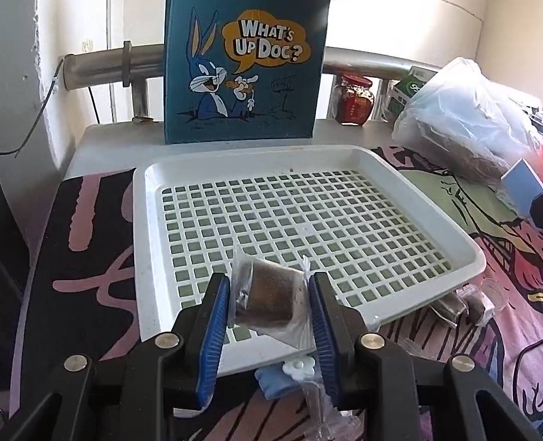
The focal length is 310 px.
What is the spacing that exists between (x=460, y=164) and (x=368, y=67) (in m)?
0.29

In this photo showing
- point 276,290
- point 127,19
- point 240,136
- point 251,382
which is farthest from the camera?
point 127,19

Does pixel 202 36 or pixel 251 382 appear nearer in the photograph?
pixel 251 382

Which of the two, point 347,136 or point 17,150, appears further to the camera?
point 347,136

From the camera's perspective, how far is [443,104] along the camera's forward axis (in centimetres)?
48.6

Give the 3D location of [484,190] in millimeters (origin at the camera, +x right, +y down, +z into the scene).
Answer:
(367, -46, 442)

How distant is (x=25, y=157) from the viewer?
1.102 ft

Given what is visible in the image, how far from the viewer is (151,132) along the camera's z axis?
0.47 meters

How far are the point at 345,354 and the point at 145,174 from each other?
0.29 metres

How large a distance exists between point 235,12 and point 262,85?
0.417 feet

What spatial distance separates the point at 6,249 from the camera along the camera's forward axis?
1.012 feet

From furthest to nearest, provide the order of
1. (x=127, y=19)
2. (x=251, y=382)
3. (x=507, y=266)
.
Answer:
(x=127, y=19), (x=507, y=266), (x=251, y=382)

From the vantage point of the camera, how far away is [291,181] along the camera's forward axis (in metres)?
0.37

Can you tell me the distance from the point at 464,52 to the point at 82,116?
8.586 ft

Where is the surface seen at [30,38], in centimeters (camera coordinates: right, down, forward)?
(-30.6, -22.5, 25.1)

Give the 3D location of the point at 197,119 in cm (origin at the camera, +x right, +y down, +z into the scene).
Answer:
(-11.5, -15.5, 45.3)

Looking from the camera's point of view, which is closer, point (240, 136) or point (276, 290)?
point (276, 290)

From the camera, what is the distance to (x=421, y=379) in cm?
6.8

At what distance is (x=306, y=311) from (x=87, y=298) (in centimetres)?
19.5

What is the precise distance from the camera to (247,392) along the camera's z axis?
0.18m

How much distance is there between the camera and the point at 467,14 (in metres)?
1.65

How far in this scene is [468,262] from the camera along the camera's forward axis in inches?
10.61

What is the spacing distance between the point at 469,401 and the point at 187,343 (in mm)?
76
